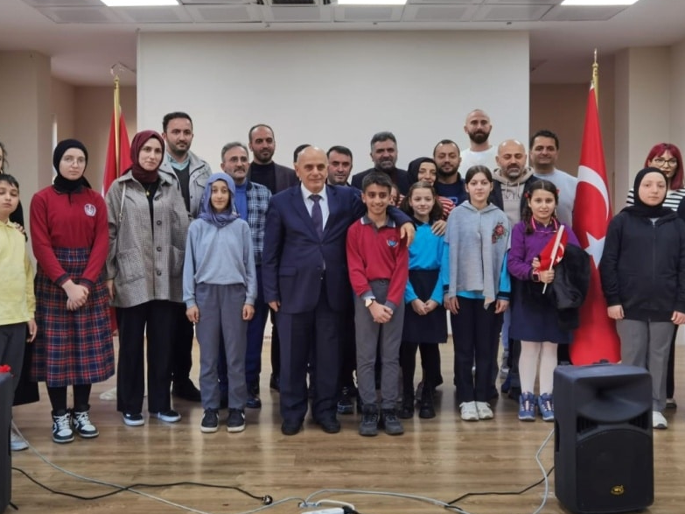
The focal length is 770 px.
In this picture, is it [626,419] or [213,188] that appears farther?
[213,188]

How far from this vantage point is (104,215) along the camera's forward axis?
161 inches

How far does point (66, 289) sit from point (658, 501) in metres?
2.96

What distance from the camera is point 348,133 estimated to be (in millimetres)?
7903

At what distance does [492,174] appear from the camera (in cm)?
483

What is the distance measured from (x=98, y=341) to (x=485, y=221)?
2.28 meters

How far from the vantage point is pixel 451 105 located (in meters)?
7.91

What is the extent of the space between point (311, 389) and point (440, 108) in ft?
13.6

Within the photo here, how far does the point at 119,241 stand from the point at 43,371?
0.81 metres

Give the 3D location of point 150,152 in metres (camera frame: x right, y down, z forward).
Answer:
(-1.06, -0.58, 4.23)

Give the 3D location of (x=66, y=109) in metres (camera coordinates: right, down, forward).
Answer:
(-4.20, -2.24, 11.53)

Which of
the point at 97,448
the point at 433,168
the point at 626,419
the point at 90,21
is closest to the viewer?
the point at 626,419

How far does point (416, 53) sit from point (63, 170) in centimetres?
483

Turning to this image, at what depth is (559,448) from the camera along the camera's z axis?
10.0 feet

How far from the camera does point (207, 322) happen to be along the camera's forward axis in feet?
14.0

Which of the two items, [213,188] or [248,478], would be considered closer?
[248,478]

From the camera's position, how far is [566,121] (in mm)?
11849

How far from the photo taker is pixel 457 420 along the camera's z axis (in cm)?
453

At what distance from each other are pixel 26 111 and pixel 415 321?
6338 mm

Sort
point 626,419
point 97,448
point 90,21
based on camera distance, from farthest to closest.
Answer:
point 90,21 → point 97,448 → point 626,419

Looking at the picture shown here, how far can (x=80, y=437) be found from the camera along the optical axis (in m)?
4.21

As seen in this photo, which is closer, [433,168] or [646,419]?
[646,419]

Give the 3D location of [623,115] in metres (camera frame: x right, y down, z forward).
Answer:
(3.30, -1.67, 9.05)
